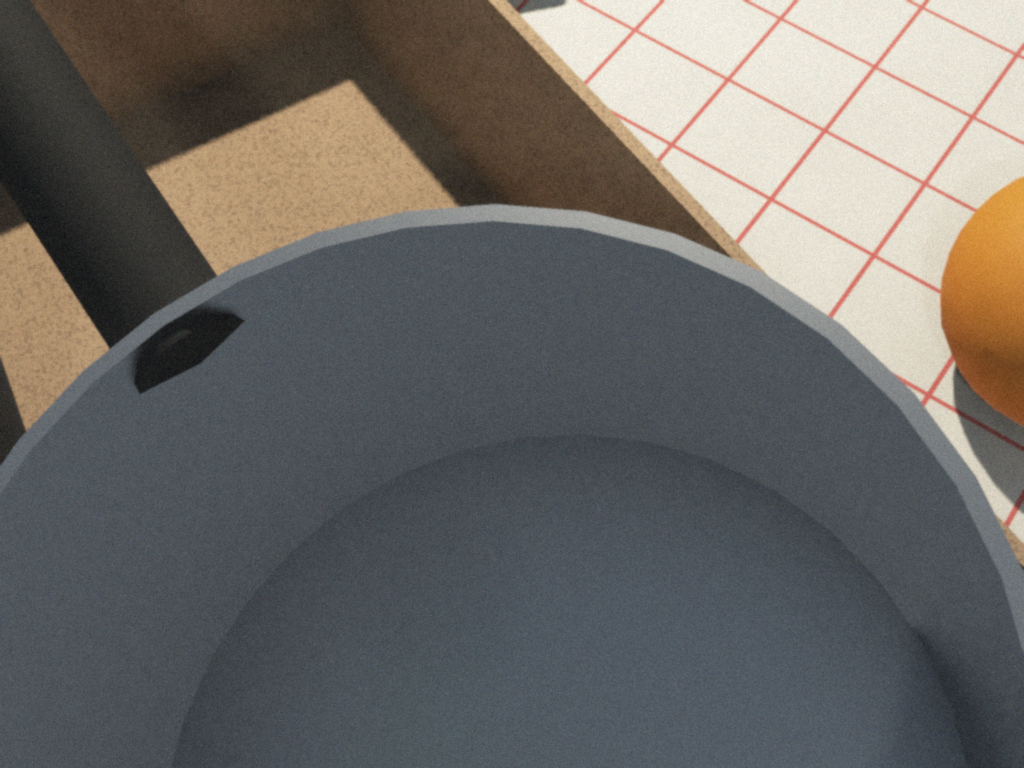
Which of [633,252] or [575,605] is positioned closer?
[633,252]

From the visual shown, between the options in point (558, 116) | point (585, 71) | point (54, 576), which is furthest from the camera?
point (585, 71)

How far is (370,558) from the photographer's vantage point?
32.9 centimetres

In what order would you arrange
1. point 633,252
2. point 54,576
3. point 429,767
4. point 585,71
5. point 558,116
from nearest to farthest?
point 633,252 < point 54,576 < point 429,767 < point 558,116 < point 585,71

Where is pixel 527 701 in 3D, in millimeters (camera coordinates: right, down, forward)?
(3, 63, 311)

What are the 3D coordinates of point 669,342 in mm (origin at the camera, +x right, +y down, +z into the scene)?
(27, -7, 273)

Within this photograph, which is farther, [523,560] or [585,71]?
[585,71]

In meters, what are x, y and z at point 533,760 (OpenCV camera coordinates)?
(0.004, 0.073, 0.306)

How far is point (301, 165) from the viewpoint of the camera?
491 millimetres

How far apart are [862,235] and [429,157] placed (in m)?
0.140

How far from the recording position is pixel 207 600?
0.317 m

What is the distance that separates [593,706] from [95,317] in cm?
12.2

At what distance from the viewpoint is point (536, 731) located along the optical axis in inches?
12.14

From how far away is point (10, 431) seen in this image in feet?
1.227

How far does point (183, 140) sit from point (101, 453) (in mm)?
246

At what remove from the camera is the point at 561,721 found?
0.308 m

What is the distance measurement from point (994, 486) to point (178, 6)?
0.920 feet

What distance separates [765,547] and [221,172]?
9.61 inches

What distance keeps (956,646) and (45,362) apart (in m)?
0.278

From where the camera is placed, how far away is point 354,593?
0.327 m

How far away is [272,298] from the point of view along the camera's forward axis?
0.858ft

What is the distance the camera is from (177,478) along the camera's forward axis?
11.26 inches
